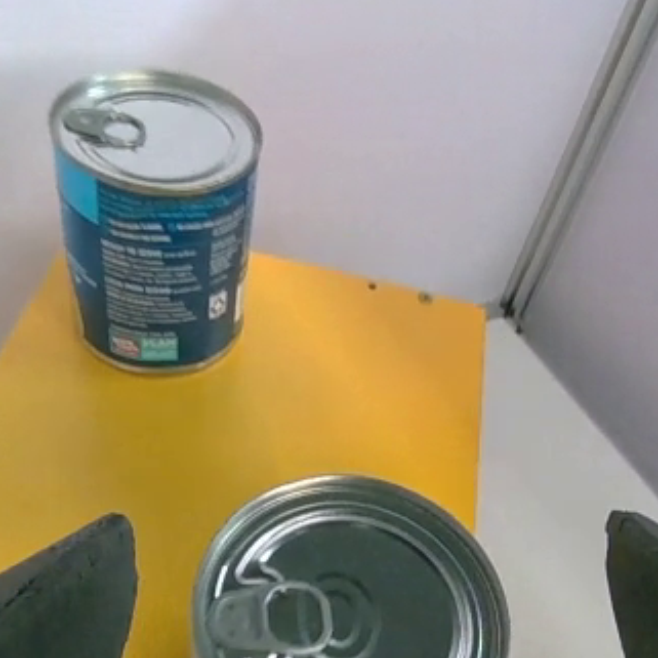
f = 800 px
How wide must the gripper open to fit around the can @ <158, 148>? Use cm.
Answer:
roughly 7.7 centimeters
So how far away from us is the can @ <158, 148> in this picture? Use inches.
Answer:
roughly 12.7 inches
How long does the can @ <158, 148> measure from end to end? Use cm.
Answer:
roughly 13.4 centimeters
